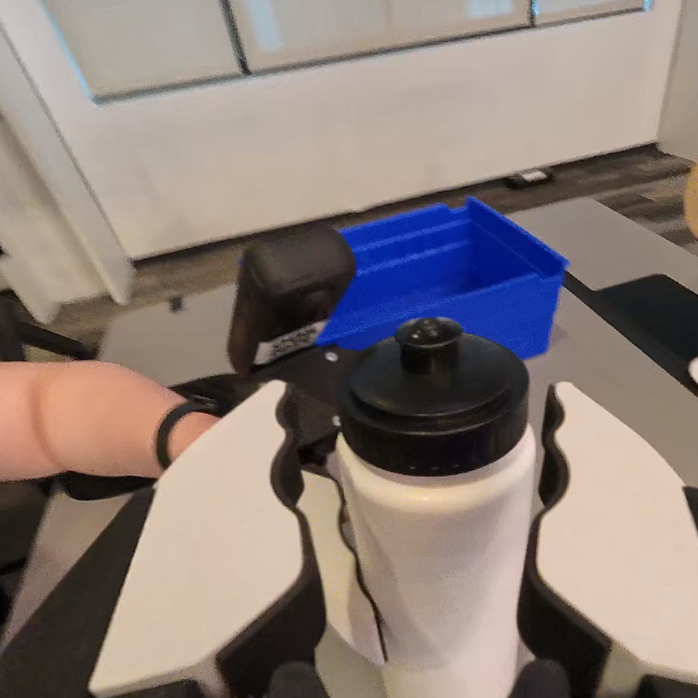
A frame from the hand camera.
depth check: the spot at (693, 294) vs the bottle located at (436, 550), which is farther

The spot at (693, 294)

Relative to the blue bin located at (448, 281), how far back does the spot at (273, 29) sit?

About 198.8 cm

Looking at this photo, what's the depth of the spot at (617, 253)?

About 62.0 cm

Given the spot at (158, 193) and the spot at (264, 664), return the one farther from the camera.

The spot at (158, 193)

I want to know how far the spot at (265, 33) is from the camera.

About 261.3 cm

